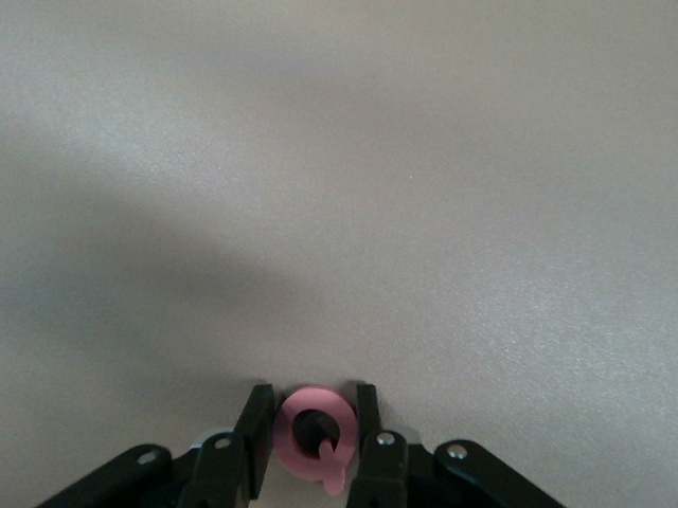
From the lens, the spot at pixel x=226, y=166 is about 17.7cm away.
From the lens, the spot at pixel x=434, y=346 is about 16.2cm away.
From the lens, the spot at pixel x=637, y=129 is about 17.3cm away.
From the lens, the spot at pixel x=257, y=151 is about 17.8cm away.
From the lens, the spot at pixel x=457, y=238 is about 16.9cm away.
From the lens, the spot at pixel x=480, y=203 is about 17.1cm away.
